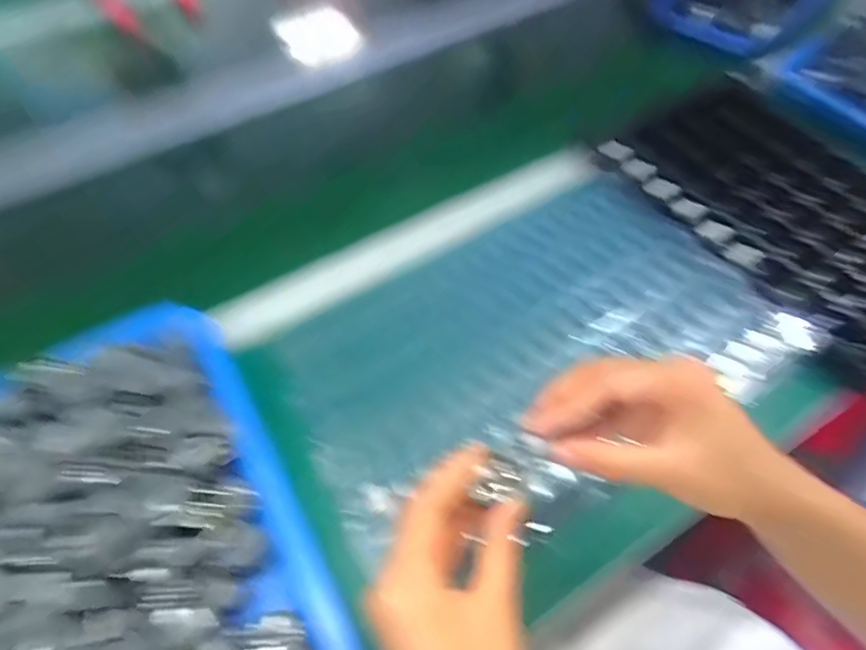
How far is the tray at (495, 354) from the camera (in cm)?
40.6
